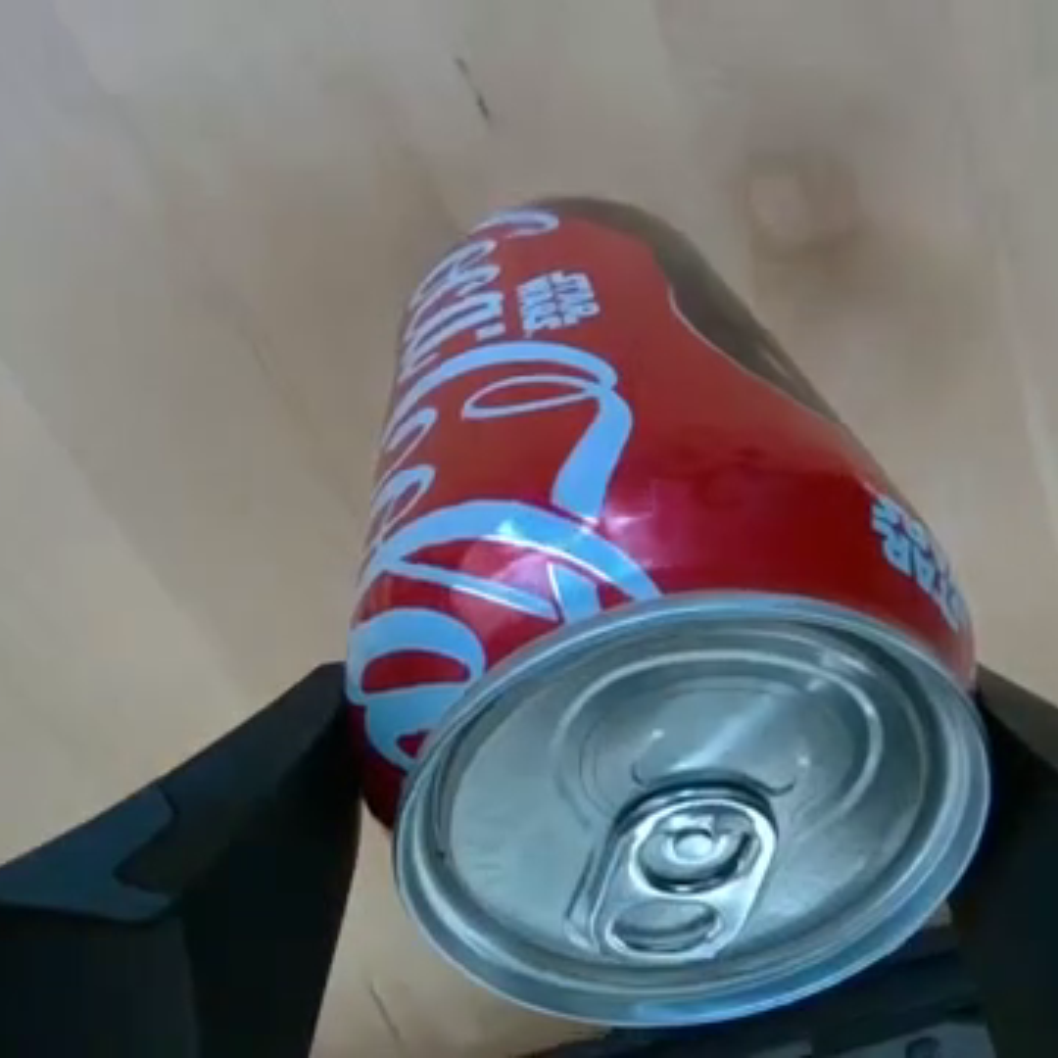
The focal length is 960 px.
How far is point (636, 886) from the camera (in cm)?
8.8
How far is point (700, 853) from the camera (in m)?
0.087
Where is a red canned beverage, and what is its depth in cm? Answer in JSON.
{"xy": [665, 645], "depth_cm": 7.8}
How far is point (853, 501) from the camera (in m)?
0.080
